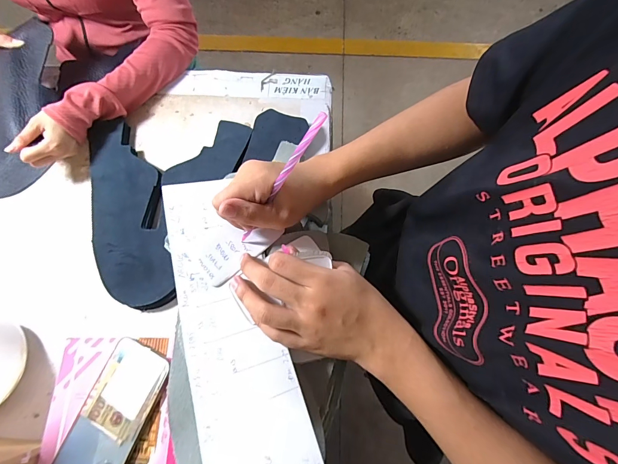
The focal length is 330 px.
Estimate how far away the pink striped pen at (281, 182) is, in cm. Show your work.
Edge pixels: (324, 112), (241, 241)
True size parallel to the image plane: about 14.7 cm
Size in pixels = sqrt((324 - 241)^2 + (241 - 112)^2) = 153 px
Distance = focal length * true size / size in pixels = 330 * 14.7 / 153 = 31.7 cm
